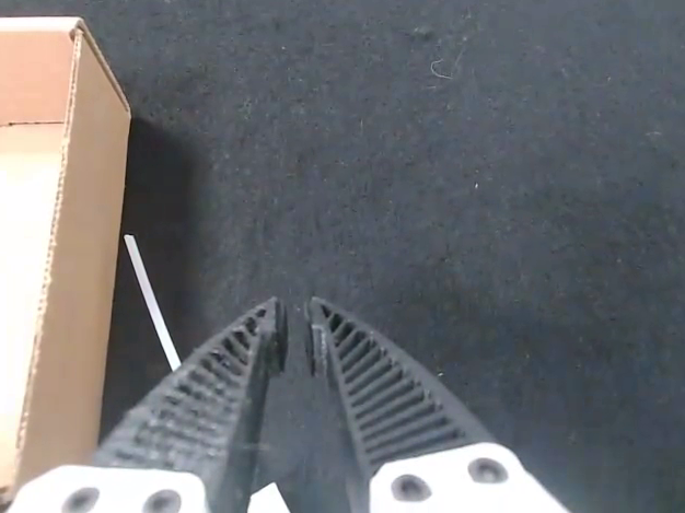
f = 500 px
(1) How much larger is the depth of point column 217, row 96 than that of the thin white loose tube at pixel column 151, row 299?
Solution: 3.6 cm
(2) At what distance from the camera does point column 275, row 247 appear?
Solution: 19.6 cm
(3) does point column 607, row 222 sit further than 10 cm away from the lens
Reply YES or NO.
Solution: YES
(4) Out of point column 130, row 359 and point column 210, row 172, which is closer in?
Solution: Point column 130, row 359
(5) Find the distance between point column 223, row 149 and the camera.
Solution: 21.2 cm
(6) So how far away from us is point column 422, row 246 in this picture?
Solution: 19.9 cm
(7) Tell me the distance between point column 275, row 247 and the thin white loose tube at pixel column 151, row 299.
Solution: 5.0 cm
